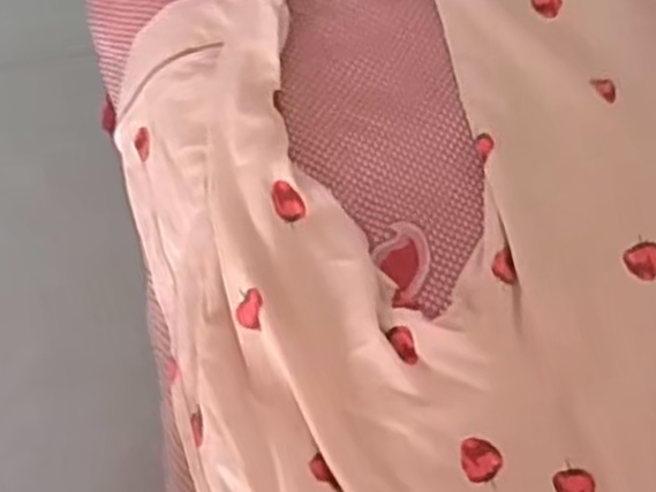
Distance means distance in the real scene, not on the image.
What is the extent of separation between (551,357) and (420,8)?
343 millimetres

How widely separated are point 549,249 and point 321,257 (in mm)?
168

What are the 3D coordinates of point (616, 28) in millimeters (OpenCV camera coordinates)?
(250, -185, 762)

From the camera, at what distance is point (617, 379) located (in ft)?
1.97

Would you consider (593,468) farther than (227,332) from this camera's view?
No

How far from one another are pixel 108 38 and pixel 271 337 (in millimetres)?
435

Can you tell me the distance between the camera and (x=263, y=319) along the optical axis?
620 millimetres

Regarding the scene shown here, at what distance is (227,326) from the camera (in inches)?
25.21

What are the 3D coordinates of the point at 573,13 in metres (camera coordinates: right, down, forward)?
(0.215, -0.199, 0.773)

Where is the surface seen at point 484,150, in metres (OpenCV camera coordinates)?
(0.123, -0.072, 0.685)

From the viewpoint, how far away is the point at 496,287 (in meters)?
0.62

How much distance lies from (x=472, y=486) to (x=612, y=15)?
443 mm

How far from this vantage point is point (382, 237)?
2.198ft

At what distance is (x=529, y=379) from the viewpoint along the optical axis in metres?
0.60

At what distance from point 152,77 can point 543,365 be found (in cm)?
41.4

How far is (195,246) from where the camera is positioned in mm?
705

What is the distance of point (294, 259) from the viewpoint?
0.66 metres

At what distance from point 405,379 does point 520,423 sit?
84mm

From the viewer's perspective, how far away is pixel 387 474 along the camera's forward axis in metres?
0.56
